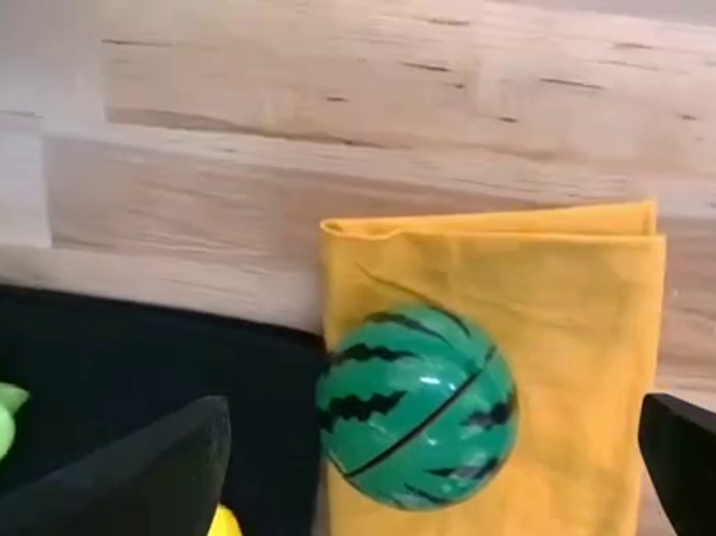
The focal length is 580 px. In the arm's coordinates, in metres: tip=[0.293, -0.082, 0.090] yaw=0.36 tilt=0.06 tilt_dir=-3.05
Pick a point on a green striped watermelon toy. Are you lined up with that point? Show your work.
Green striped watermelon toy: pixel (418, 400)
Where the gripper would land: (437, 315)
Gap right in the picture ~ -0.005 m
Gap up in the picture ~ -0.016 m
Picture right, in the arm's axes = (cos(yaw), sin(yaw)) = (cos(0.36), sin(0.36)) = (0.936, 0.352)
Picture up, in the arm's axes = (-sin(yaw), cos(yaw)) = (-0.352, 0.936)
Move = gap right * picture right + gap up * picture up = -0.005 * (0.936, 0.352) + (-0.016) * (-0.352, 0.936) = (0.001, -0.017) m
Target = tip + move = (0.293, -0.082) + (0.001, -0.017) = (0.294, -0.099) m
Distance to move = sqrt(0.001**2 + (-0.017)**2) = 0.017 m
Lined up (within 0.02 m)? 0.017 < 0.02, so yes
